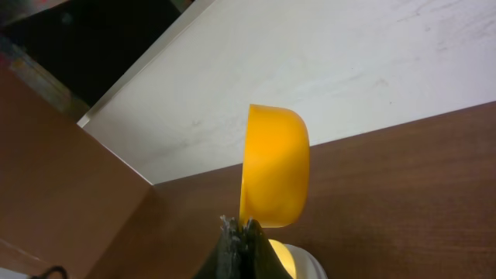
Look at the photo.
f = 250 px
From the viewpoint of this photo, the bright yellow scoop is one hundred seven millimetres away.
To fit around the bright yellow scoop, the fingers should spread twenty-nine millimetres.
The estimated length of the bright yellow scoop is fifty-five millimetres.
